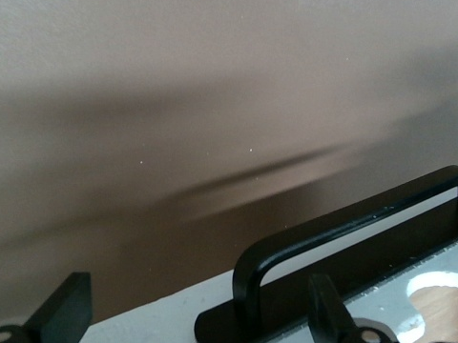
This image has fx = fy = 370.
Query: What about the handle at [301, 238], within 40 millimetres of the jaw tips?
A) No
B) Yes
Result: A
